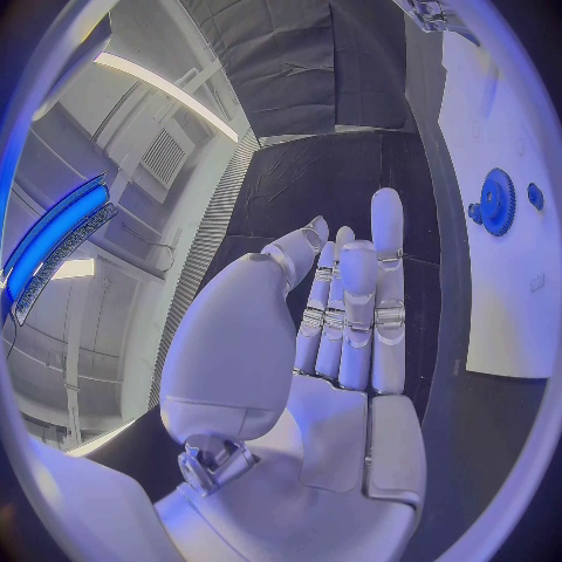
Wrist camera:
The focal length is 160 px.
How far into the scene is pixel (206, 125), counting from the camera? Measure in meters. Leave out the unit. -> 1.7
How far is it from pixel (299, 206) over to pixel (245, 146)? Measure in meters. Leave out the unit. -> 1.3
I want to know how far pixel (245, 146) is from the camera. Measure in meters. Leave out the unit. -> 1.6
How far is pixel (180, 295) located from pixel (423, 331)? Measure in meters. Leave out the unit. -> 1.9
Does pixel (180, 295) fall at a range of less than 0.9 m from the camera? True or false? -> false
